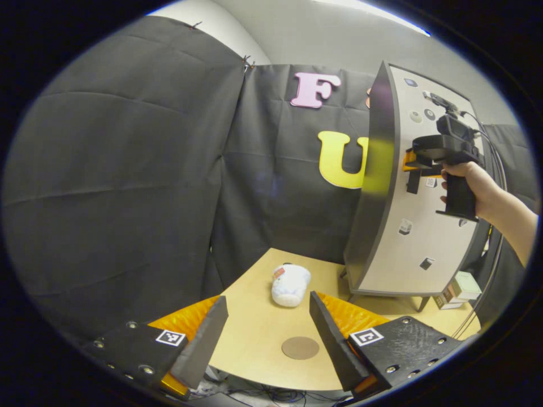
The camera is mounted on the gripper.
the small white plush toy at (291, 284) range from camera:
21.1 inches
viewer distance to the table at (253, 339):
14.4 inches
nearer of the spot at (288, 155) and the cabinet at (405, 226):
the cabinet at (405, 226)
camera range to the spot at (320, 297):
5.2 inches
